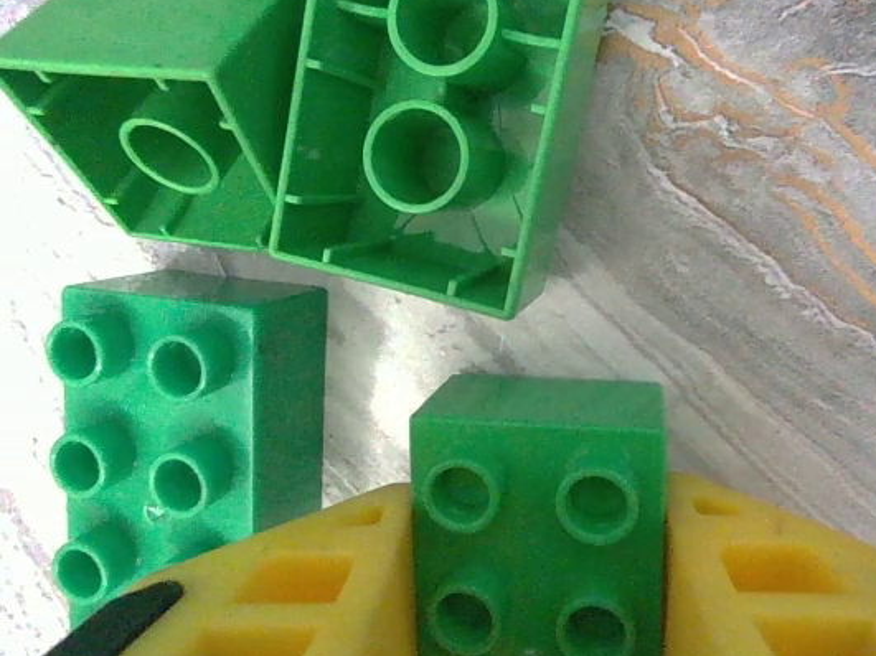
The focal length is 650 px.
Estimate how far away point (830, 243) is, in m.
0.086
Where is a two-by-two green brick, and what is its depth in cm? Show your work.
Pixel: (536, 450)
Edges: (413, 519), (665, 519)
Size in pixels = 665 - 413 = 252 px
True size ≈ 3.1 cm
Depth = focal length · true size / size in pixels = 650 · 3.1 / 252 = 8.0 cm
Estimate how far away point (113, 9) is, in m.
0.078
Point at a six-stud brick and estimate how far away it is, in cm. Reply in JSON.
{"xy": [182, 434], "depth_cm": 8.9}
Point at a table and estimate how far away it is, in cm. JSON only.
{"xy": [825, 203], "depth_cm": 8.6}
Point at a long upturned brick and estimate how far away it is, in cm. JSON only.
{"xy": [446, 71], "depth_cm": 7.2}
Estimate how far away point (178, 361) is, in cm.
8.8
